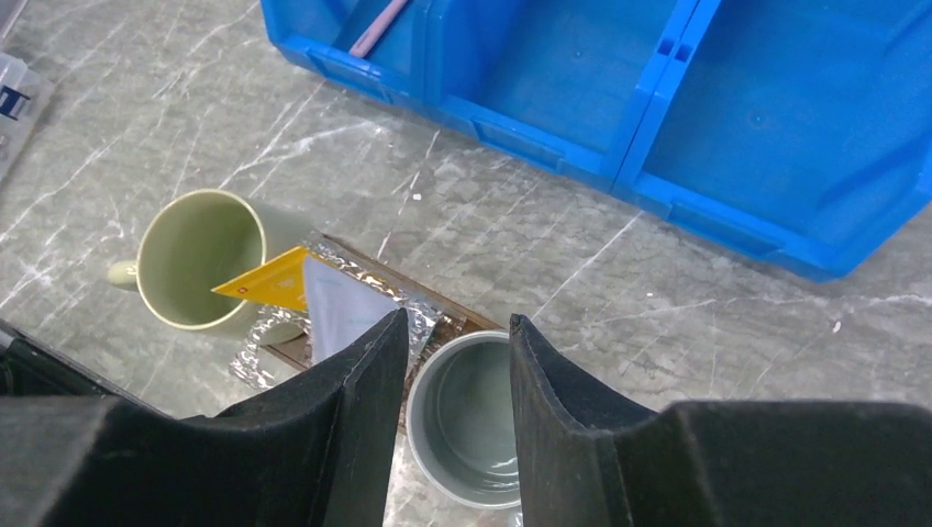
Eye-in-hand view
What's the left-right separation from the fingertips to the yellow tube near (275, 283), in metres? left: 0.092 m
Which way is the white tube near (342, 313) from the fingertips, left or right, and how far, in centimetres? left: 5.5 cm
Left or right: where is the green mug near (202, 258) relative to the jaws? left
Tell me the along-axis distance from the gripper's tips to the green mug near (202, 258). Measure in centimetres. 14.5 cm
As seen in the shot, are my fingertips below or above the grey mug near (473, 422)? above
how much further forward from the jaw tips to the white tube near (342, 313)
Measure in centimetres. 4.0 cm
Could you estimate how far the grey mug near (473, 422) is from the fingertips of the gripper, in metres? 0.194 m
